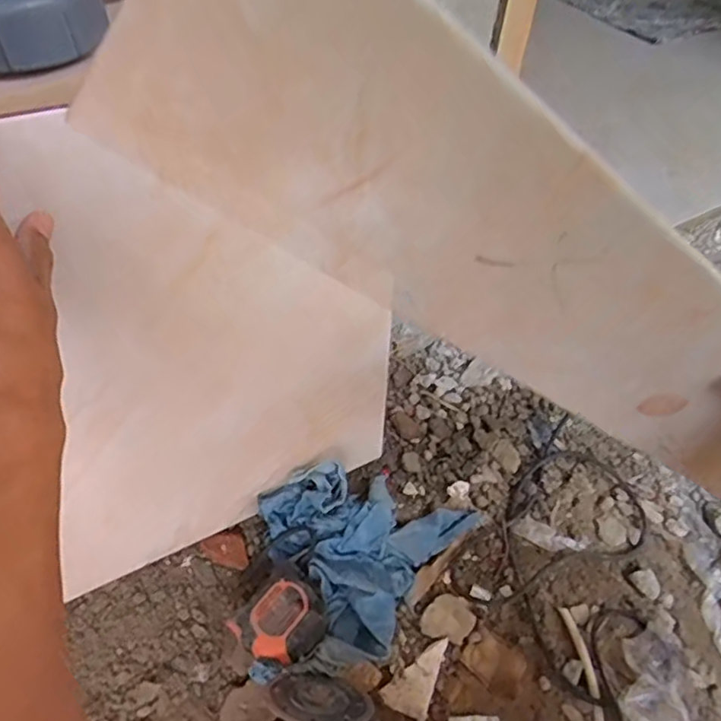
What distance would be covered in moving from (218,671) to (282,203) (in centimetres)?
57.5

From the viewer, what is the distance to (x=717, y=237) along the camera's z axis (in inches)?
48.40

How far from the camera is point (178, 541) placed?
0.687 meters

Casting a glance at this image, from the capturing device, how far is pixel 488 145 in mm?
212

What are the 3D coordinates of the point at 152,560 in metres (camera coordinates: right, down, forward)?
(-0.232, 0.221, 0.680)

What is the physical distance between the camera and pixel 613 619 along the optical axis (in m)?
0.699

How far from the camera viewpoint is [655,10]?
204.8 cm

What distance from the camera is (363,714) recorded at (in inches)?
21.89

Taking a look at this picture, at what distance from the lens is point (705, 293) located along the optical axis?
0.882 feet

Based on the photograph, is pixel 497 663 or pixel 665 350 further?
pixel 497 663

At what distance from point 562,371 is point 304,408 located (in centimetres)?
36.8

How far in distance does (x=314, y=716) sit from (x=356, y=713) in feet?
0.151

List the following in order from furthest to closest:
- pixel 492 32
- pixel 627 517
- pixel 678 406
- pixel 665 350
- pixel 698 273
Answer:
pixel 627 517
pixel 492 32
pixel 678 406
pixel 665 350
pixel 698 273

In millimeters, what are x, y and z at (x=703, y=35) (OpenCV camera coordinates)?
(1200, -1138, 2042)

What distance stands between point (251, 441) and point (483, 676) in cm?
34.8

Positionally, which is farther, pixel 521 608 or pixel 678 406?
pixel 521 608

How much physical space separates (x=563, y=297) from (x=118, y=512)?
0.517 metres

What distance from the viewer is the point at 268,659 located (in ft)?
1.981

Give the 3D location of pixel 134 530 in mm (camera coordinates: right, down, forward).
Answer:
(-239, 178, 643)

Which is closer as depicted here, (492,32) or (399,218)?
(399,218)

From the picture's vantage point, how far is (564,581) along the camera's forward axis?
72.3 centimetres

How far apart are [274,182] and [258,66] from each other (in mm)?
44

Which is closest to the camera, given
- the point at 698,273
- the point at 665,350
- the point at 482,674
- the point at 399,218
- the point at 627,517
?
the point at 399,218
